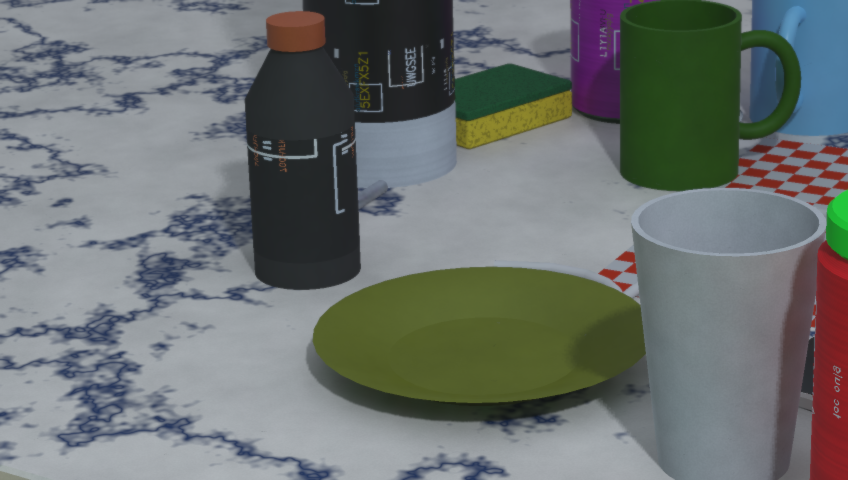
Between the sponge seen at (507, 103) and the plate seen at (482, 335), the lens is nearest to the plate.
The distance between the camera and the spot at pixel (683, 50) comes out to 1.29 m.
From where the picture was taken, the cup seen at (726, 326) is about 0.94 m away.
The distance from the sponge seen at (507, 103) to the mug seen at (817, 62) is 0.19 m.
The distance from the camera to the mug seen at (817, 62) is 1.39 m.
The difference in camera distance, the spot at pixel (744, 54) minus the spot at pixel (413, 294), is 0.42 m.
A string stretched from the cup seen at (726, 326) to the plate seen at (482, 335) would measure 0.21 m.
